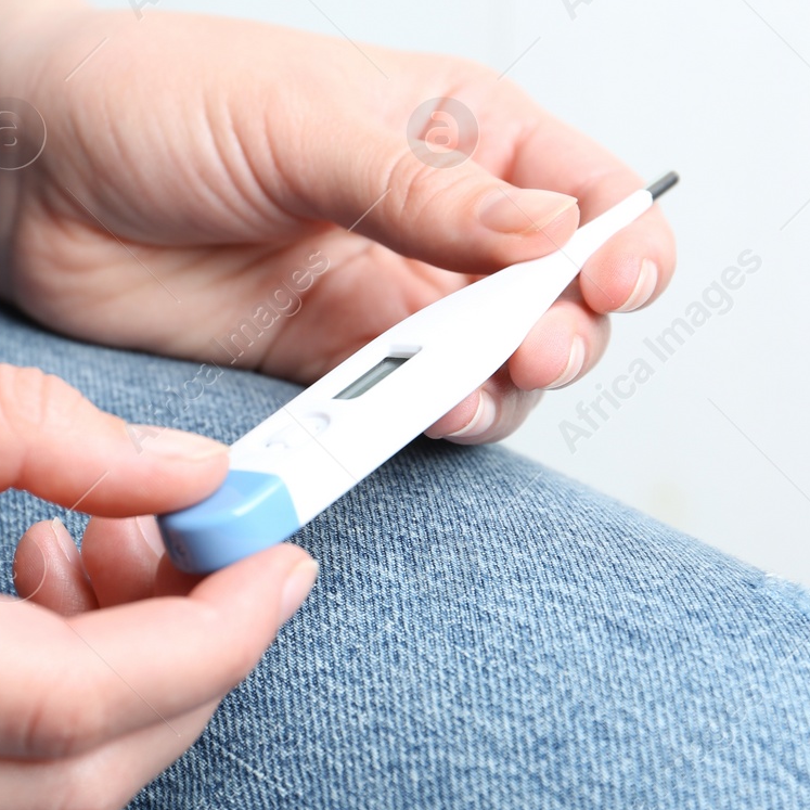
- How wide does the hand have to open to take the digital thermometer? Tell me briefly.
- The span of the digital thermometer from edge to edge is 2 cm.
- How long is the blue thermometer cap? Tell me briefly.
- The true length of the blue thermometer cap, not its pixel size, is 2 cm.
